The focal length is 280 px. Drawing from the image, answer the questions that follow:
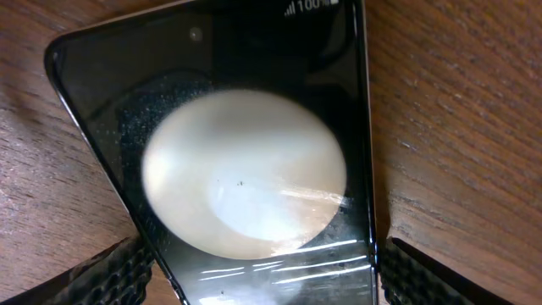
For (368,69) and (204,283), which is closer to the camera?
(368,69)

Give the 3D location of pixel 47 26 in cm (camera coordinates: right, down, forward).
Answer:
(-5.2, -2.9, 6.3)

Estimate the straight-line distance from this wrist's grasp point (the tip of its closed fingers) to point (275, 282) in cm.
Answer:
1.2

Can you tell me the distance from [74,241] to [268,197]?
70 millimetres

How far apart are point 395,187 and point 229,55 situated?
64 millimetres

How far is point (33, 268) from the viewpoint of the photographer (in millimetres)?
98

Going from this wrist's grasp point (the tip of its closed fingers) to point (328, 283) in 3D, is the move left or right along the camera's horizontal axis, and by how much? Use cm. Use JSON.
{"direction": "right", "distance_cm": 2.1}

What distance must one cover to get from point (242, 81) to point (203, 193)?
0.110 feet

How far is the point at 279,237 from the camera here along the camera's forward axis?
0.282ft

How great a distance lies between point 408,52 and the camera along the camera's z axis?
0.068 metres

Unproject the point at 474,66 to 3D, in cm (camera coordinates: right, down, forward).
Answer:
(5.3, -2.2, 7.0)

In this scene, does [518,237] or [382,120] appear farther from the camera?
[518,237]

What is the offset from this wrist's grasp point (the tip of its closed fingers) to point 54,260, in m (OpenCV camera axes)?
(-0.076, 0.005, 0.002)

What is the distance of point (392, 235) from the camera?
0.314ft

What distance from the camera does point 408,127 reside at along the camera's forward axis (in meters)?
0.078

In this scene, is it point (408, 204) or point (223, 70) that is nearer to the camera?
point (223, 70)

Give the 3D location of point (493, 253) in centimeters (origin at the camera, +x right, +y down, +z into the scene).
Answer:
(8.4, 3.8, 10.3)

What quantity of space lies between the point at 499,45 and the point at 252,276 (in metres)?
0.098

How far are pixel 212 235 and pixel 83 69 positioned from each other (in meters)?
0.056

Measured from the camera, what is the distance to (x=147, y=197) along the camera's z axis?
0.258 ft

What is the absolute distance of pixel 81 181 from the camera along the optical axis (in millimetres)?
83

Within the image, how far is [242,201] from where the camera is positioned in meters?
0.079

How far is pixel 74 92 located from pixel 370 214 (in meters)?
0.087

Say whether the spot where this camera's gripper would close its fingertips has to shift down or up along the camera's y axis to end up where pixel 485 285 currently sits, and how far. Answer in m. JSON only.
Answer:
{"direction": "down", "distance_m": 0.020}

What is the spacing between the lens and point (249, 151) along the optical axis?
7.2 centimetres
